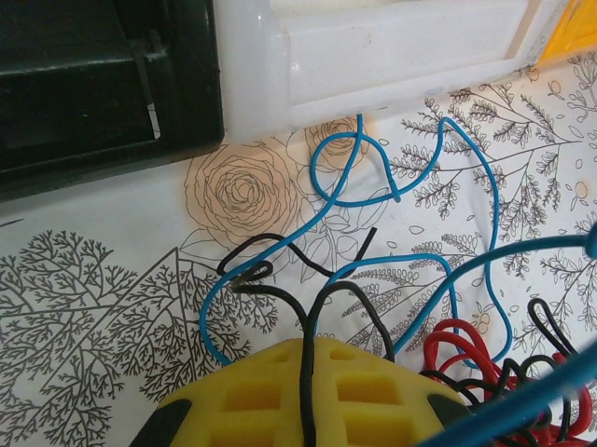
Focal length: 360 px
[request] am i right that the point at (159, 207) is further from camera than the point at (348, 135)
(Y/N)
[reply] N
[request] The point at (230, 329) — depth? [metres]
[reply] ~0.113 meters
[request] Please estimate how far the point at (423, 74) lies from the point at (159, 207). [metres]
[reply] ~0.089 meters
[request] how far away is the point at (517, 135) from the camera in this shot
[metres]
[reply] ~0.171 meters
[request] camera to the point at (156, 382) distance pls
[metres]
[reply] ~0.104 meters
